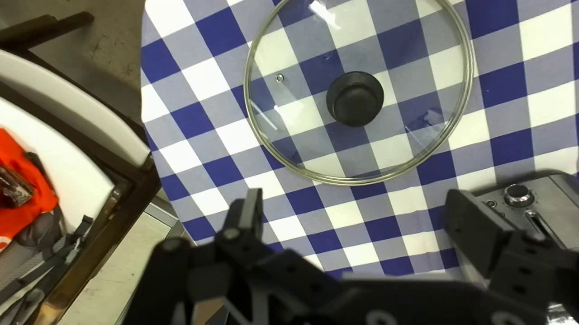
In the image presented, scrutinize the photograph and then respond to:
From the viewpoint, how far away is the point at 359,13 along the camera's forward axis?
0.339 m

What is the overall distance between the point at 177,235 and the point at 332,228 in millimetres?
1129

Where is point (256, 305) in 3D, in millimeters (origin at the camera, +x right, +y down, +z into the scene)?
(-10, 42, 99)

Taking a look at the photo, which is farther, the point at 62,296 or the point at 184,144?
the point at 62,296

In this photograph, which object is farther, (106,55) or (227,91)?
(106,55)

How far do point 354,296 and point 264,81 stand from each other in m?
0.337

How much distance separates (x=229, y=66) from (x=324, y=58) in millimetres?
109

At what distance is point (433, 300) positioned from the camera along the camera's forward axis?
89 millimetres

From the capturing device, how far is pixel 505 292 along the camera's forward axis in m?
0.083

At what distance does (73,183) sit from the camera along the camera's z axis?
2.339 feet

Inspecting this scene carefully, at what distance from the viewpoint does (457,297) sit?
9.0 cm

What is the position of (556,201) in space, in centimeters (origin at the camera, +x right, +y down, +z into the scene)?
(29.0, 4.2, 36.2)

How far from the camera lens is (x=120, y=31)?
115.0 centimetres

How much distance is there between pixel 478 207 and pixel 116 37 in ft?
4.318

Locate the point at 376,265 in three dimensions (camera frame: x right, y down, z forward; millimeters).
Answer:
(135, 159, 515)

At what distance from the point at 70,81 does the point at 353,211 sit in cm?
76.6

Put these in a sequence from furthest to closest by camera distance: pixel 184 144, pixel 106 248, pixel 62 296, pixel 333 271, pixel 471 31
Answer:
1. pixel 106 248
2. pixel 62 296
3. pixel 333 271
4. pixel 184 144
5. pixel 471 31

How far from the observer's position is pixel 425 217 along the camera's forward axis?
46.0 centimetres

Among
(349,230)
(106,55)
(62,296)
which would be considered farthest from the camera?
(106,55)

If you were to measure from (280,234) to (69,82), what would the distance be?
0.667 metres

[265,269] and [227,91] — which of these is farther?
[227,91]

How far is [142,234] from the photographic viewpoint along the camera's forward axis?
5.217ft

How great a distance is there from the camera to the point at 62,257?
775mm
